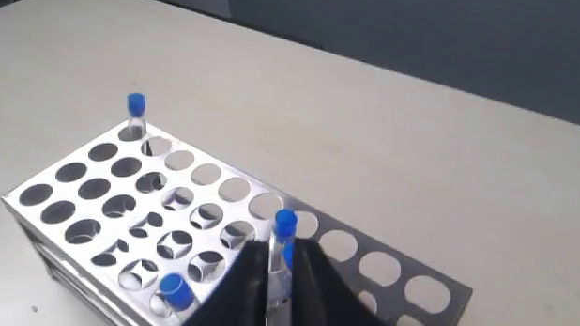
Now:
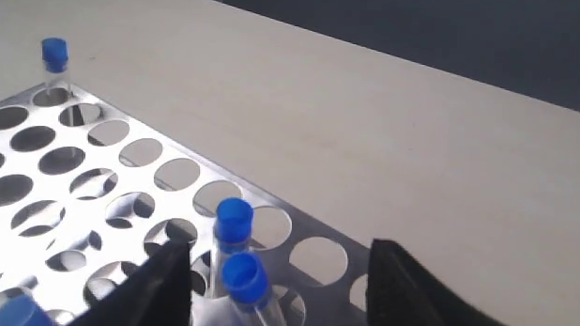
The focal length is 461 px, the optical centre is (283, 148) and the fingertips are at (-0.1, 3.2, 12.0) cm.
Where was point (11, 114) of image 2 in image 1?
[105, 148]
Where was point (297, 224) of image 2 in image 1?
[322, 222]
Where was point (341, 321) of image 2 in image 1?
[355, 283]
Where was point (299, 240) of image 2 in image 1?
[324, 233]
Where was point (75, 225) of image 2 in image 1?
[172, 229]
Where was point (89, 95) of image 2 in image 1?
[157, 130]
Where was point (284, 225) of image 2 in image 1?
[313, 222]
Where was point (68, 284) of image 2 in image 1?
[178, 267]
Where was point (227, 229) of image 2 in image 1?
[281, 229]
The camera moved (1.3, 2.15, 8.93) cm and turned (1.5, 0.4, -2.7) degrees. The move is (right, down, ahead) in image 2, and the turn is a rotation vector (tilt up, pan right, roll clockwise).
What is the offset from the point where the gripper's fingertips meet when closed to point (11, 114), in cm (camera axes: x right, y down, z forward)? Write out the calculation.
Match in image 1: (105, 148)
Lens distortion: small
Without the rotation = (105, 148) rotated by (-1.5, -0.4, 2.7) degrees = (101, 152)
Parallax in x = 101 − 11 = 90 px
Pixels from centre = 101 − 283 = -182 px
Depth = (focal length × move right − pixels from centre × move ahead) / parallax = (461 × 1.3 − (-182) × 8.93) / 90 = (599.3 − (-1625.26)) / 90 = 2224.56 / 90 = 24.7 cm
Right of the camera ≈ -14.3 cm
Down from the camera ≈ -1.8 cm
From the fingertips = (right, down, depth) − fingertips = (-14.3, -1.8, 24.7) − (-0.1, 3.2, 12.0) = (-14.2, -5.0, 12.7) cm
Between the fingers? no
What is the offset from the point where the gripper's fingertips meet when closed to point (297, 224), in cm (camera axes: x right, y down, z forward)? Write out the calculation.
Match in image 1: (322, 222)
Lens distortion: small
Without the rotation = (322, 222) rotated by (-1.5, -0.4, 2.7) degrees = (315, 236)
Parallax in x = 315 − 297 = 18 px
Pixels from centre = 315 − 283 = 32 px
Depth = (focal length × move right − pixels from centre × move ahead) / parallax = (461 × 1.3 − 32 × 8.93) / 18 = (599.3 − 285.76) / 18 = 313.54 / 18 = 17.4 cm
Right of the camera = (x − centre x) × depth / focal length = (297 − 283) × 17.4 / 461 = 0.5 cm
Down from the camera = (y − centre y) × depth / focal length = (224 − 148) × 17.4 / 461 = 2.9 cm
From the fingertips = (right, down, depth) − fingertips = (0.5, 2.9, 17.4) − (-0.1, 3.2, 12.0) = (0.6, -0.3, 5.4) cm
Between the fingers? no
